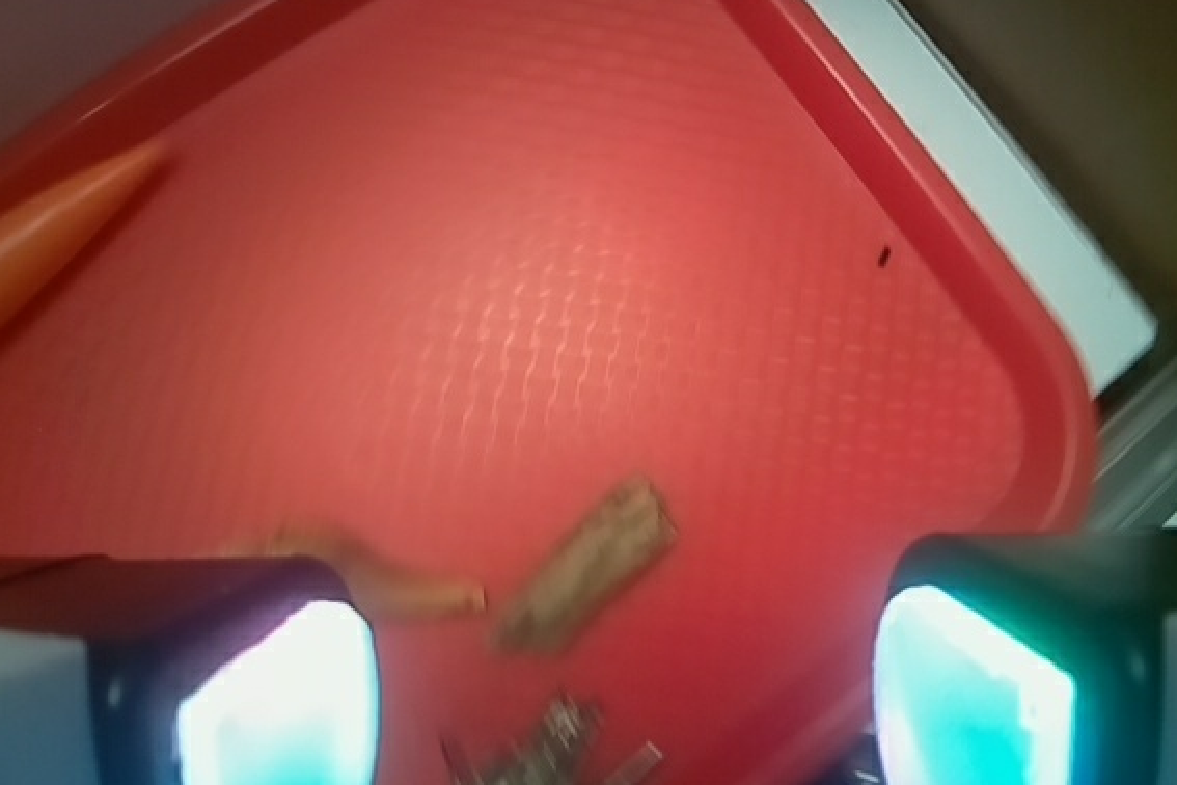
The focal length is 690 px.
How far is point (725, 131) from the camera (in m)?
0.237
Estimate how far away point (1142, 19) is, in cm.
19.4
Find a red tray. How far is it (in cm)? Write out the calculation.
Position in the image: (536, 212)
Edges: (188, 26), (804, 780)
Size in the image = sqrt((804 - 188)**2 + (780 - 26)**2) = 974 px
Physical size ~ 30.4 cm
Depth = focal length * physical size / size in the image = 690 * 30.4 / 974 = 21.5 cm
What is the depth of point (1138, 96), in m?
0.208
